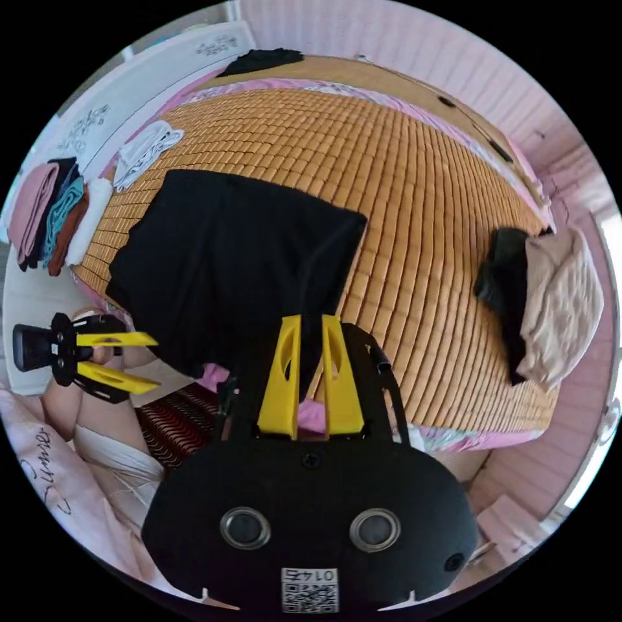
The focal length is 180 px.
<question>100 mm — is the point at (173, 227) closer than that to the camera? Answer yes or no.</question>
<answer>No</answer>
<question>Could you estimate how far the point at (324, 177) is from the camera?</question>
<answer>296 mm</answer>
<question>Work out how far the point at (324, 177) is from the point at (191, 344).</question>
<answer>394 mm</answer>
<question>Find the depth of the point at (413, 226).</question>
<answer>286 mm</answer>
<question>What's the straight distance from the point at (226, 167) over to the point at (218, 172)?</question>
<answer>20 mm</answer>
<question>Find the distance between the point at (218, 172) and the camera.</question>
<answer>294 mm</answer>
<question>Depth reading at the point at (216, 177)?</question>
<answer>274 mm</answer>
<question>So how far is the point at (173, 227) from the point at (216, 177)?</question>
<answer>132 mm</answer>
